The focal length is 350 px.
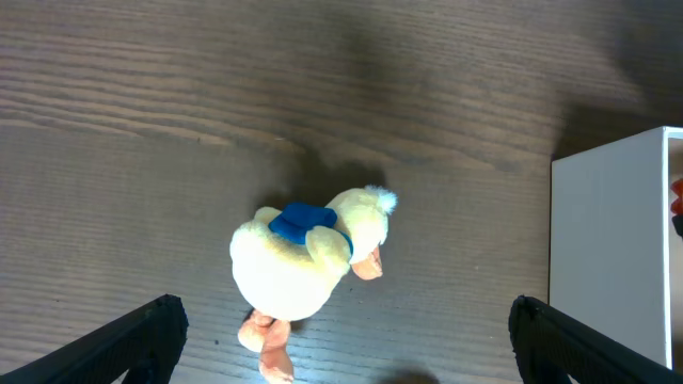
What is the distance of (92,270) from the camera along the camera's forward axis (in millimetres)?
268

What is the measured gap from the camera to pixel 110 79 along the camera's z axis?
0.286m

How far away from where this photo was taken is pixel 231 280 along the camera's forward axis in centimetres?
27.3

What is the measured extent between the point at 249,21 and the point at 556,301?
345 mm

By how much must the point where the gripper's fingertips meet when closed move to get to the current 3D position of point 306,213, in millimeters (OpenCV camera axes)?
(-24, -19, 143)

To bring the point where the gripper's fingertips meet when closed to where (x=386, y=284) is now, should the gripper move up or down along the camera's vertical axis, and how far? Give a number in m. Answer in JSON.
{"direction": "down", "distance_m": 0.040}

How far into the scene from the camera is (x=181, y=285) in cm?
27.1

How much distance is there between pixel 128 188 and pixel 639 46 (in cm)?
46.8

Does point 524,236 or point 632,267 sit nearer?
point 632,267

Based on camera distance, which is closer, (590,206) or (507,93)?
(590,206)

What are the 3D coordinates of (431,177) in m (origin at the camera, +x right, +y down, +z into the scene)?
(0.074, -0.013, 0.292)

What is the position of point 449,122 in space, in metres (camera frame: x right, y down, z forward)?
(0.091, -0.061, 0.298)

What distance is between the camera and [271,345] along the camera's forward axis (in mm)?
226

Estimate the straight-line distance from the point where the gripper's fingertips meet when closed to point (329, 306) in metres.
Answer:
0.189

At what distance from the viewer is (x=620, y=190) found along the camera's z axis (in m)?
0.221

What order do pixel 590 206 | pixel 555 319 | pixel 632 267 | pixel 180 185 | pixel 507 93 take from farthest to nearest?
pixel 507 93
pixel 180 185
pixel 590 206
pixel 632 267
pixel 555 319

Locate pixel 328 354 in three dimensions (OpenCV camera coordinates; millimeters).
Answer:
(-12, 127, 271)

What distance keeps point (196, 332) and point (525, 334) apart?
0.817 feet

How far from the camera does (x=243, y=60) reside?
0.295m

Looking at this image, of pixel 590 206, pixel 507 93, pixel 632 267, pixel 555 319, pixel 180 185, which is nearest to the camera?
pixel 555 319

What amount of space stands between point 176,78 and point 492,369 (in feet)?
1.158

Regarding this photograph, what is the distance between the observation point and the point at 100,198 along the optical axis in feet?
0.901

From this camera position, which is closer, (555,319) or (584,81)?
(555,319)

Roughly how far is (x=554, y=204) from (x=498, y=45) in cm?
14.8

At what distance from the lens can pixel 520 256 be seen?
0.288 meters

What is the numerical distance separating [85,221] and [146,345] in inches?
9.83

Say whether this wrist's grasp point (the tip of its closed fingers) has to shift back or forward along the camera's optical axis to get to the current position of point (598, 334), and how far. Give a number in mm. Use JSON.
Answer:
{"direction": "back", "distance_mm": 24}
